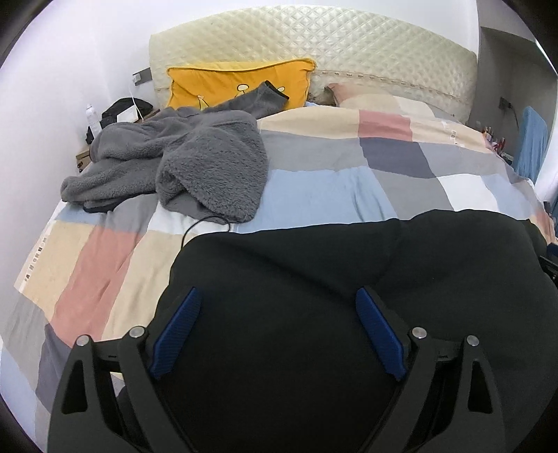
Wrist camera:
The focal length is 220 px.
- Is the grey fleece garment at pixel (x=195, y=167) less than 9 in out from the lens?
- No.
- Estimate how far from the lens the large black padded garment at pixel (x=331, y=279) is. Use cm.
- About 11.8 cm.
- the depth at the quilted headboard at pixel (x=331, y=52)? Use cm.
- About 68.1 cm.
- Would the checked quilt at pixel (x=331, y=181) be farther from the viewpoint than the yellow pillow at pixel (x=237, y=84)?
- No.
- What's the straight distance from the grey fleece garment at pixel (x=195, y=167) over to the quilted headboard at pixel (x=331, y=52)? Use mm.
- About 858 mm.
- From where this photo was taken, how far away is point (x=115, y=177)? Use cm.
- About 38.0 cm.
